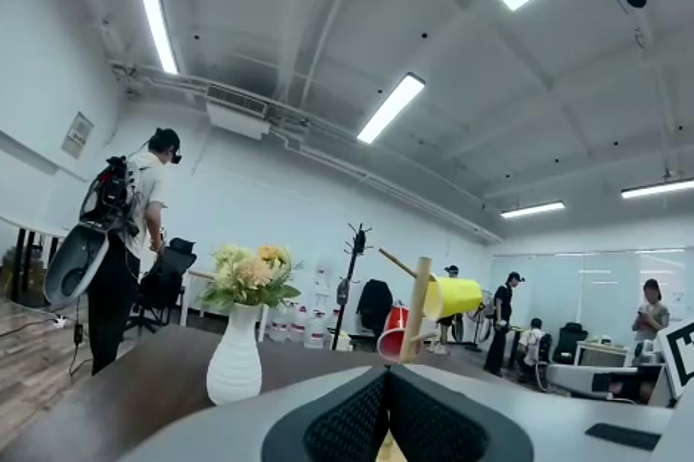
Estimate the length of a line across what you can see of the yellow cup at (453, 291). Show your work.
Actual span ≈ 5.7 cm
Endpoints: (451, 315), (455, 277)
Span in the image = √((455 − 451)² + (315 − 277)²) = 38 px
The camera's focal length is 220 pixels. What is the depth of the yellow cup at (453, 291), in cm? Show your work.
Depth = focal length × actual span / span in the image = 220 × 5.7 / 38 = 33.0 cm
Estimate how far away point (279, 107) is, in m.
2.563
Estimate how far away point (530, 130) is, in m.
2.709
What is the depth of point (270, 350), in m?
0.644
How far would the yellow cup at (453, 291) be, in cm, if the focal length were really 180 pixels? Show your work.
Depth = focal length × actual span / span in the image = 180 × 5.7 / 38 = 27.0 cm
